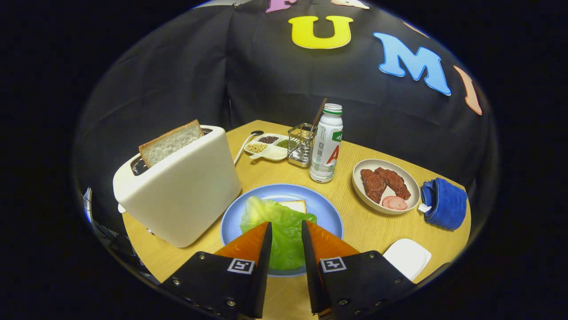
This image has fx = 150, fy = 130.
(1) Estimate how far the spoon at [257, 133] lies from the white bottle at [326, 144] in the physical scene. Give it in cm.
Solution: 40.8 cm
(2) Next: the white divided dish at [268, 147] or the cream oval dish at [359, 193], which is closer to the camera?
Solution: the cream oval dish
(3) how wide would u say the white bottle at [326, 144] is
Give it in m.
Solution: 0.057 m
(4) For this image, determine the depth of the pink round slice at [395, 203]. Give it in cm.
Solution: 26.3 cm
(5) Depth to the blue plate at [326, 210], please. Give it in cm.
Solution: 25.9 cm
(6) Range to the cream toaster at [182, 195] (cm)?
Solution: 16.9 cm
